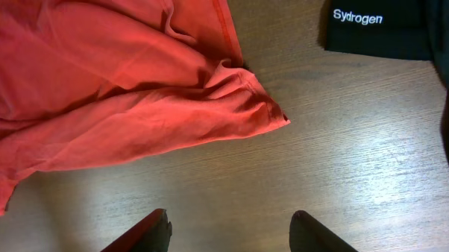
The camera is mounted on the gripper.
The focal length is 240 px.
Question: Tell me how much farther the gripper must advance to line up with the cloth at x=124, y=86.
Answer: About 223 mm, forward only.

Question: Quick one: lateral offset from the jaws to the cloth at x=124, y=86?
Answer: I'd say 131 mm to the left.

